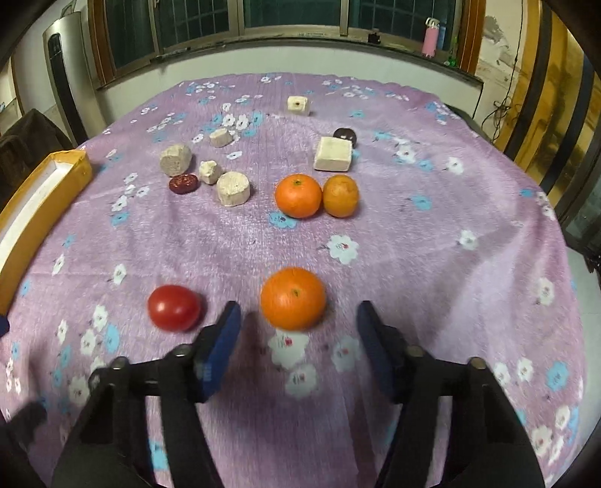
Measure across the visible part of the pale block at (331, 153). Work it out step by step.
Real span: about 3.4 cm
Endpoints: (315, 152), (352, 156)
Apparent span = sqrt((352 - 315)^2 + (156 - 152)^2) = 37 px
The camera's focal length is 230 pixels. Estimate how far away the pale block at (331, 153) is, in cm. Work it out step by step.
Depth = focal length * real span / apparent span = 230 * 3.4 / 37 = 21.1 cm
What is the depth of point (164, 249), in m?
0.160
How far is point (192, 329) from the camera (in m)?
0.125
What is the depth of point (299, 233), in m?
0.169
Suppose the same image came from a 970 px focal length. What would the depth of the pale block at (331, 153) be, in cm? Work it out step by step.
Depth = focal length * real span / apparent span = 970 * 3.4 / 37 = 89.1 cm
